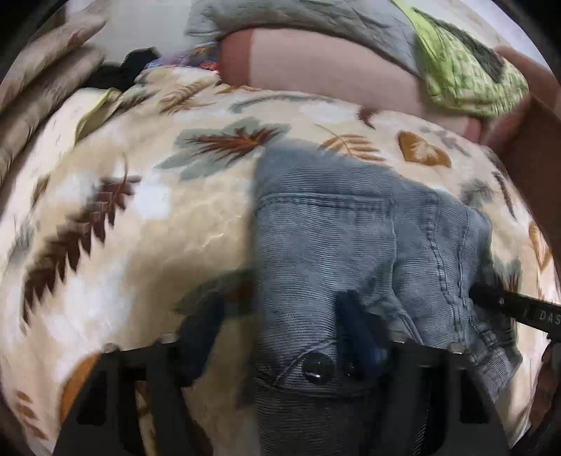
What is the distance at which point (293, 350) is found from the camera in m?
0.086

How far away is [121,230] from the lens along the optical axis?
0.489ft

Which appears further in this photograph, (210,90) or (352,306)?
(210,90)

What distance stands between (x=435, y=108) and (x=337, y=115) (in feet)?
1.142

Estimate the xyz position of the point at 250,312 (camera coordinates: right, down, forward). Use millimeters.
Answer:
(-18, 43, 126)

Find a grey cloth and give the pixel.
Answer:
[298,17]

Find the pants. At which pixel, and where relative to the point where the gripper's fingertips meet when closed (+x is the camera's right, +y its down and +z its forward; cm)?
(350, 239), offset (4.5, -3.6, 0.2)

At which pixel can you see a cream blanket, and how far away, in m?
(140, 218), 0.158 m

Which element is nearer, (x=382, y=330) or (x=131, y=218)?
(x=382, y=330)

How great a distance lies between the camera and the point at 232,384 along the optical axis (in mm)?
99

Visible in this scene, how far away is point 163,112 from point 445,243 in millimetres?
415

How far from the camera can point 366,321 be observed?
83 mm

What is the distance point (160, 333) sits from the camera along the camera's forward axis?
0.110m

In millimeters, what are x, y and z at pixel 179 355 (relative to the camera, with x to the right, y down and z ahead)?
(-38, 43, 67)

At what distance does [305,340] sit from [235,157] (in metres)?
0.189

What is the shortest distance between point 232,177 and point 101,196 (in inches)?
5.64

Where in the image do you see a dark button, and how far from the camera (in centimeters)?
(318, 368), 8.0 centimeters

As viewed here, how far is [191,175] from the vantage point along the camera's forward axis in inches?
7.51

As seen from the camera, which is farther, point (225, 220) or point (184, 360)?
point (225, 220)

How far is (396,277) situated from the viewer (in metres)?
0.127

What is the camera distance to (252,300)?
0.130 m

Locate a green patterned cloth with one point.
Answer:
(466, 74)

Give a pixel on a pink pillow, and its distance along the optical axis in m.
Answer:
(333, 66), 0.368 m
